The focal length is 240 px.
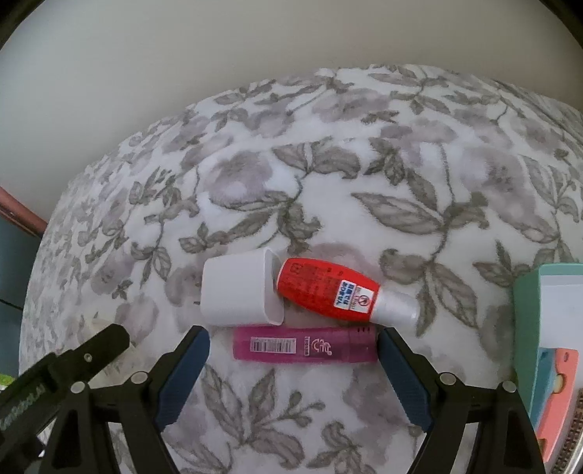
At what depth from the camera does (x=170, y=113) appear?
1.196 feet

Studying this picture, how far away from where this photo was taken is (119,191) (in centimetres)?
28.2

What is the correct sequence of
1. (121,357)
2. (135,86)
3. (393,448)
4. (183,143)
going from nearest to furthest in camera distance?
(393,448) → (121,357) → (183,143) → (135,86)

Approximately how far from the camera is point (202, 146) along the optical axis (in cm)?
24.6

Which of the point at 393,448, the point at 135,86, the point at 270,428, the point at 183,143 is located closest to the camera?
the point at 393,448

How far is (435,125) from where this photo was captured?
16.9cm

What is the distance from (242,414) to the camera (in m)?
0.113

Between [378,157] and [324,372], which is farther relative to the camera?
[378,157]

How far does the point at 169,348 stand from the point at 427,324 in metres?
0.172

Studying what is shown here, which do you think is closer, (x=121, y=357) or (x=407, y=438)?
(x=407, y=438)

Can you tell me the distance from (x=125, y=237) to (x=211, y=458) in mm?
232

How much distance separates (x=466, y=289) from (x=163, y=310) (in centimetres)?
21.0

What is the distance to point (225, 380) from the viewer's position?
12.6 centimetres

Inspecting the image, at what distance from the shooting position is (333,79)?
0.240 m

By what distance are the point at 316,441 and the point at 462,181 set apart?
192 millimetres

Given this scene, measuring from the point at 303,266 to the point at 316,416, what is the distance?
84 mm

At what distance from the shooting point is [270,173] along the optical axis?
0.179 meters

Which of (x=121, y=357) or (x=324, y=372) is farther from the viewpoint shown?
(x=121, y=357)

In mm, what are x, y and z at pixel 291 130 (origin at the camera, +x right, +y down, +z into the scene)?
(0, -100, 211)

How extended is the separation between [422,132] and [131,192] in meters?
0.335

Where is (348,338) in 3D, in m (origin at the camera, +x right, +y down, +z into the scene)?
(0.028, 0.049, 0.109)

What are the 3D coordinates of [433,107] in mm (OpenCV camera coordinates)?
(135, -129, 179)

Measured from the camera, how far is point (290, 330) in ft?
0.393
